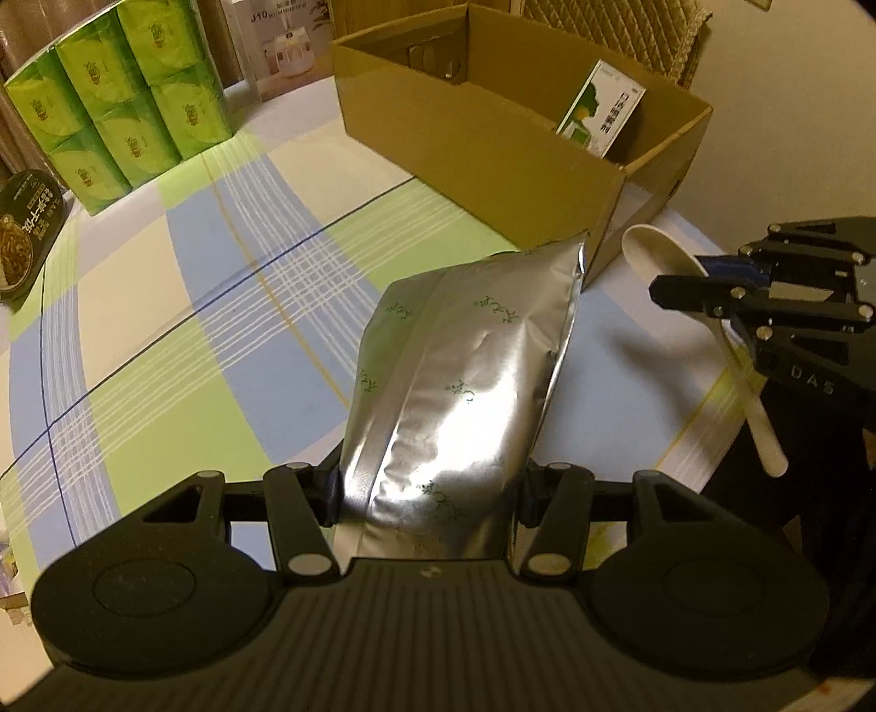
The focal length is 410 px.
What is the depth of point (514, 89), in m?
0.456
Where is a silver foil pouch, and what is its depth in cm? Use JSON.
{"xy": [460, 349], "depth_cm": 12.4}
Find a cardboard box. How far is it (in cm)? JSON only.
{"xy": [464, 95], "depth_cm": 26.0}
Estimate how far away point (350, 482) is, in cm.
11.6
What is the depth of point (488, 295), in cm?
12.9
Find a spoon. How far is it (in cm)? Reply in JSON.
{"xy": [652, 253], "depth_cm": 17.8}
